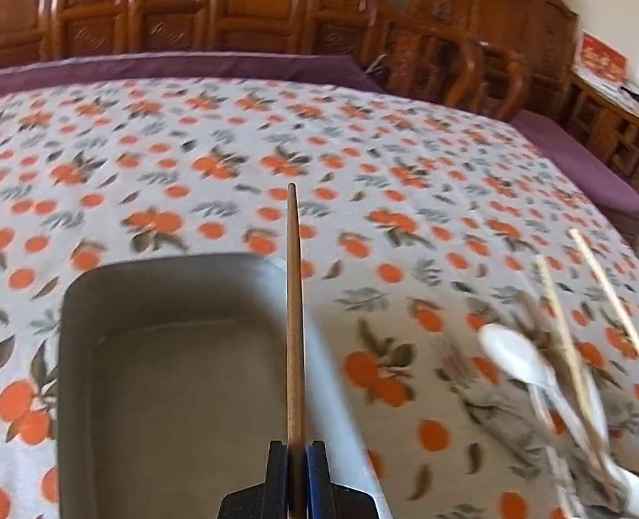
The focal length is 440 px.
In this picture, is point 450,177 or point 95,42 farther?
point 95,42

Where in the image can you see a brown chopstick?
(295, 318)

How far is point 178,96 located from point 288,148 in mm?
194

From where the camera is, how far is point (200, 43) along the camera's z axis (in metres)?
1.102

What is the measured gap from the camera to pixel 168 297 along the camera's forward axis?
237 millimetres

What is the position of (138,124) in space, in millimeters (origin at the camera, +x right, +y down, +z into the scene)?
(-200, -161, 455)

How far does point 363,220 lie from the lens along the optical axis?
385 mm

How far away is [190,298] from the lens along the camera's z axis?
24.2cm

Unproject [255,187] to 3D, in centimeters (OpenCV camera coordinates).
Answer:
(-5.6, -6.6, 38.9)

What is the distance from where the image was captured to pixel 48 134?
0.416 m

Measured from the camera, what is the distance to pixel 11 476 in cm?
16.0

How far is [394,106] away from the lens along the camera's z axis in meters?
0.656

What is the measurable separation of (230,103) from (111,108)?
0.152m

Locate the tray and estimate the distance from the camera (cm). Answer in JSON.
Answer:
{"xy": [85, 318], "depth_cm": 20.6}

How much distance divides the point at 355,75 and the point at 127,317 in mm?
1039

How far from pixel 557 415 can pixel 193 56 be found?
1.107 metres

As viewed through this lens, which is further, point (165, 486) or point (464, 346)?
point (464, 346)

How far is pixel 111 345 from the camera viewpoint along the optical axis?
23.0cm

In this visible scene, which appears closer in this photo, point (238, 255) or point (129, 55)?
point (238, 255)
